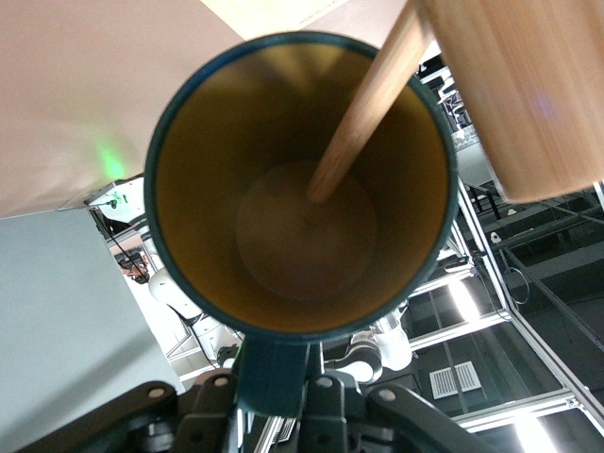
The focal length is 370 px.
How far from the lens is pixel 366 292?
0.134 meters

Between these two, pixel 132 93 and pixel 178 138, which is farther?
pixel 132 93

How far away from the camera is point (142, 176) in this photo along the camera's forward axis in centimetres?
110.8

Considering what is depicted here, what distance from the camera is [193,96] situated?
0.107m

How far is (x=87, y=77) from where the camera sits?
1.613 feet

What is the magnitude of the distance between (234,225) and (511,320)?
1.690 m

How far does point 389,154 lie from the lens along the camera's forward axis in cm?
13.3

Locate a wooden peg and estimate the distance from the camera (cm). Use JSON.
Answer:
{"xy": [377, 94], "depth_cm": 9.4}

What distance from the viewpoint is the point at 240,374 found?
11.6 cm

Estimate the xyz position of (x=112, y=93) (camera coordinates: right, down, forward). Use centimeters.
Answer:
(-29.9, -21.3, 56.5)

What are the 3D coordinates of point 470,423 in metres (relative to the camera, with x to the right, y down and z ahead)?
(0.519, 0.605, 1.137)

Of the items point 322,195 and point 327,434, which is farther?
point 322,195

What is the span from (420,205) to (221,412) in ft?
0.287

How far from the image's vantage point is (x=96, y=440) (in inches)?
3.60

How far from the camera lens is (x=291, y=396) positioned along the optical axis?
0.367 feet

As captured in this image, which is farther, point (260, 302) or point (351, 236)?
point (351, 236)

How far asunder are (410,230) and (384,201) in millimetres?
28

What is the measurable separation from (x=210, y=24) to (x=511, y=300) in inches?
62.66
